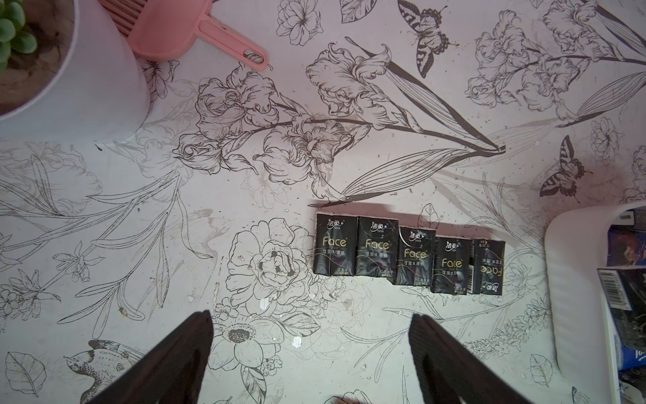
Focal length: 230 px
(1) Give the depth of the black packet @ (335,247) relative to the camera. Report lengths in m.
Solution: 0.243
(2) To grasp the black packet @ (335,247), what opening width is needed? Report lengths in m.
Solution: 0.044
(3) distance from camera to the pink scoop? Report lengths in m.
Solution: 0.242
